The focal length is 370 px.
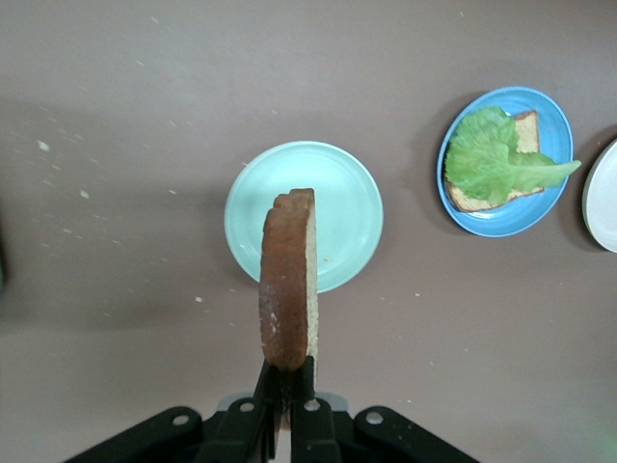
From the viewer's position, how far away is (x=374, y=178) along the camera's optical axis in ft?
1.630

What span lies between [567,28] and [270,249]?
1.833ft

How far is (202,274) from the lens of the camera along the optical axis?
0.493 meters

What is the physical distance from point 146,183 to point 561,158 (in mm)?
554

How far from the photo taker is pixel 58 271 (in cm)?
46.0

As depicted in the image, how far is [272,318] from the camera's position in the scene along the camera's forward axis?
0.140 metres

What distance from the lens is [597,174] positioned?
53.9 cm

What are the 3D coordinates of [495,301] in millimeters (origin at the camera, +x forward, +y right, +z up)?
(585, 289, -104)

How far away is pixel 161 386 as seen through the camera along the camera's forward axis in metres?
0.528

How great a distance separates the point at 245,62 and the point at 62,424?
54.7cm

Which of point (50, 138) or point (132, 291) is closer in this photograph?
point (50, 138)

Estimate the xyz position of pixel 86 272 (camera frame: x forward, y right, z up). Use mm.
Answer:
(467, -284, -46)

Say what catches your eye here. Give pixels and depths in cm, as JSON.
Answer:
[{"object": "held slice", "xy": [286, 290], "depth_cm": 14.1}, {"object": "blue plate", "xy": [501, 229], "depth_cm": 53.0}, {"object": "green plate", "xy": [347, 207], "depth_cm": 49.2}]

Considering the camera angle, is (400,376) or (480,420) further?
(480,420)

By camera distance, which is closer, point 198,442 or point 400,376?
point 198,442

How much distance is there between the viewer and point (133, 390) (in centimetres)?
52.3

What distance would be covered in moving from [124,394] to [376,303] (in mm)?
380

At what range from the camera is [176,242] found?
0.476 metres
